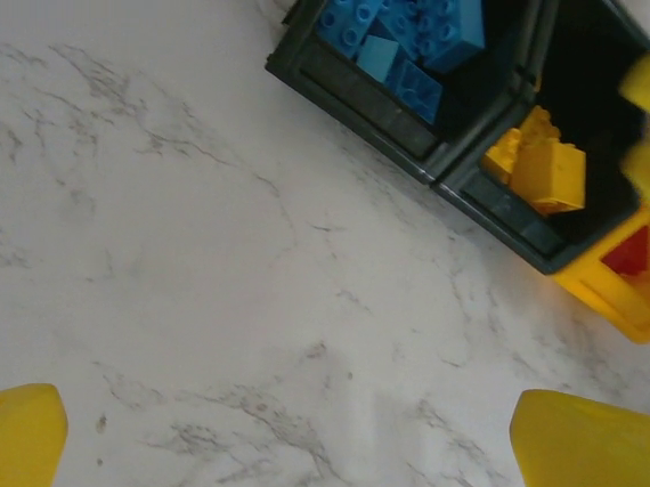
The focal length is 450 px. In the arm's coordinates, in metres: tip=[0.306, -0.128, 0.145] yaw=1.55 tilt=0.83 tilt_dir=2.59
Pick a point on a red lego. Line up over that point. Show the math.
Red lego: pixel (633, 252)
Where the gripper would land: (153, 375)
Offset right in the picture ≈ 0.357 m
Offset up in the picture ≈ 0.090 m
Picture right, in the arm's axes = (cos(yaw), sin(yaw)) = (cos(1.55), sin(1.55)) = (0.021, 1.000)
Picture up, in the arm's axes = (-sin(yaw), cos(yaw)) = (-1.000, 0.021)
Move = offset right × picture right + offset up × picture up = 0.357 × (0.021, 1.000) + 0.090 × (-1.000, 0.021) = (-0.083, 0.359) m
New position = tip + move = (0.306, -0.128) + (-0.083, 0.359) = (0.223, 0.231) m
Distance to move = √((-0.083)² + 0.359²) = 0.368 m
Lined up to begin with (within 0.02 m)? 0.368 ≥ 0.02, so no
